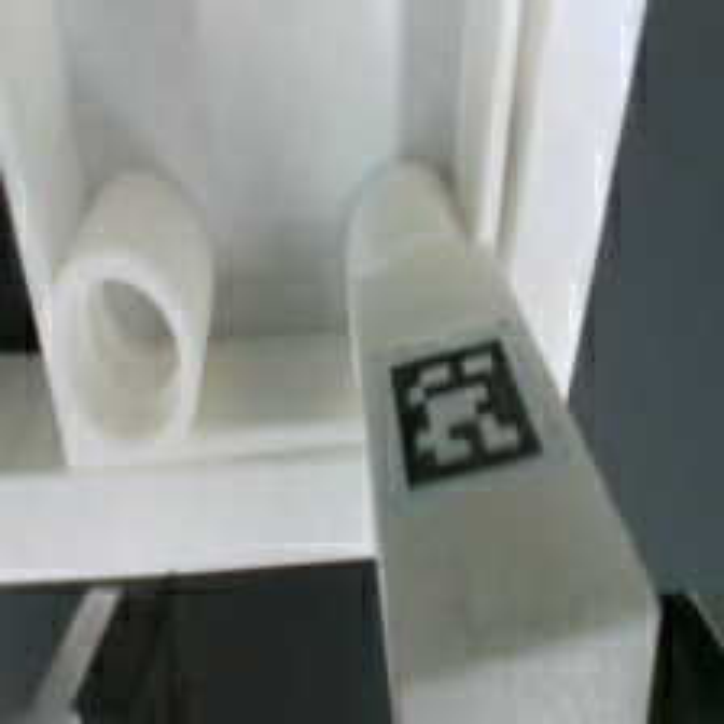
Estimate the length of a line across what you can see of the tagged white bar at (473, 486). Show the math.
Physical size ≈ 3.1 cm
Edges: (377, 496), (595, 474)
Size in pixels = √((595 - 377)² + (496 - 474)²) = 219 px
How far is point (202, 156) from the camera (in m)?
0.130
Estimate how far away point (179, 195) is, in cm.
13.1
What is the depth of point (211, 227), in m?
0.136
